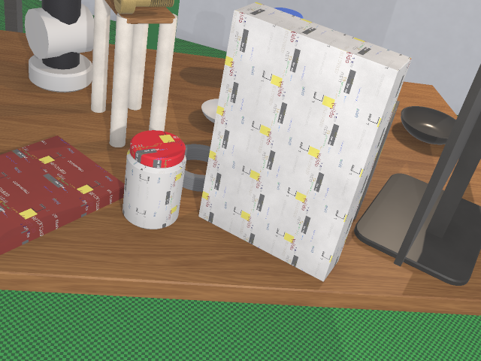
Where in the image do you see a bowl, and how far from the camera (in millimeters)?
(428,124), 1173 millimeters

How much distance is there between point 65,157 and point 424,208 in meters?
0.51

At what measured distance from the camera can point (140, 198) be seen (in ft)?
2.43

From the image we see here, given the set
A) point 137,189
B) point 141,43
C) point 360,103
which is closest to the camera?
point 360,103

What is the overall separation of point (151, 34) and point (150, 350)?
1.94 m

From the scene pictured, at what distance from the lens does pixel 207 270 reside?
72.9cm

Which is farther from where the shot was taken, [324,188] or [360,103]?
[324,188]

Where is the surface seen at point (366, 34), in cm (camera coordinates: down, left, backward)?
(-79.8, -68.7, -318.4)

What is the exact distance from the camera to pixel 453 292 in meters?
0.78

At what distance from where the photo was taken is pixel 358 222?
0.85m

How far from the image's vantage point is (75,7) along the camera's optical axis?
0.98m

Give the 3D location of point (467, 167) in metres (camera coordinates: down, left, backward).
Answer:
(-0.018, -0.308, -0.791)

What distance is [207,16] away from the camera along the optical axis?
3.37 m

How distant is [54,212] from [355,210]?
37.8 cm

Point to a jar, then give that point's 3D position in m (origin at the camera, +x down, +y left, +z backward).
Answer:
(154,179), at (-0.001, 0.106, -0.721)

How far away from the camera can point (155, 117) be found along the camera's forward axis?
92.3 centimetres

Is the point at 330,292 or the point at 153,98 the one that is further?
the point at 153,98

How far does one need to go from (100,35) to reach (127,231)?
342 mm

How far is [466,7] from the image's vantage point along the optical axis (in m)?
2.98
